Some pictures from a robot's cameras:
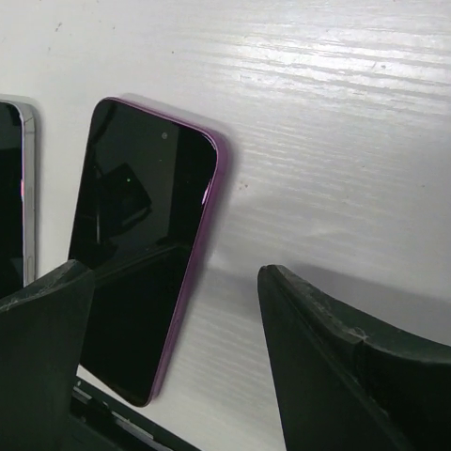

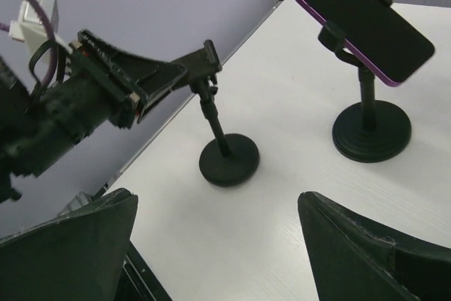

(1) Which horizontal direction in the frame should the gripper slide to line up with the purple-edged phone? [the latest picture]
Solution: right
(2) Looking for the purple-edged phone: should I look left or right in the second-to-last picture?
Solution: left
